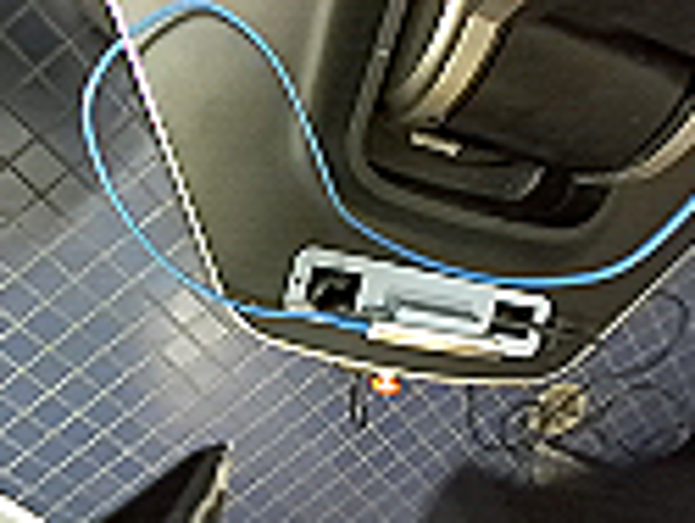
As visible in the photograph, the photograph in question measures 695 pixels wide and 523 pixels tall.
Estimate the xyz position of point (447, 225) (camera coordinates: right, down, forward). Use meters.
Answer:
(0.075, -0.027, 0.391)

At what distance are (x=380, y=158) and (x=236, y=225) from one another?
5.27 inches

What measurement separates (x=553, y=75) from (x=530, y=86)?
12 millimetres

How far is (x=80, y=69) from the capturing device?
57.5cm

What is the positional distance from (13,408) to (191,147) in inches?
24.28

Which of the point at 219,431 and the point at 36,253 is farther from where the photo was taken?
the point at 219,431

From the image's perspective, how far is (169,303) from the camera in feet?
2.321

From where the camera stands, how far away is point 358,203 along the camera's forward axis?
0.365 meters

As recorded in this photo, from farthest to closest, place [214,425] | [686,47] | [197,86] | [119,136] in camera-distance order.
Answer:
[214,425]
[119,136]
[197,86]
[686,47]

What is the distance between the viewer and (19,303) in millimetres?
644

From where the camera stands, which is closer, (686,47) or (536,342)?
(686,47)

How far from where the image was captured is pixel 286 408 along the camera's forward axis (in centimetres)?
83.2

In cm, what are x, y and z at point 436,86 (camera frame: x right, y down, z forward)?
(4.8, -9.6, 28.0)

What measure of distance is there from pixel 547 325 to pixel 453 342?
0.109 metres

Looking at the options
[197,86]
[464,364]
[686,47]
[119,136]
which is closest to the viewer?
[686,47]

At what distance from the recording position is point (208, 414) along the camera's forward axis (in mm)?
792

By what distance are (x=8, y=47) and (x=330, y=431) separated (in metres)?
0.738

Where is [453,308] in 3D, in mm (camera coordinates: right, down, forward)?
(83, 38, 407)

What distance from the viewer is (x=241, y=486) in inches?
34.00

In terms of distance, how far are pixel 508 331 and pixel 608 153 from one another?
0.167 m

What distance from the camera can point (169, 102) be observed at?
31.3cm

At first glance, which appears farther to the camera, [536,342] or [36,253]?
[36,253]

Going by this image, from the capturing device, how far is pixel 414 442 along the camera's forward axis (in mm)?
943
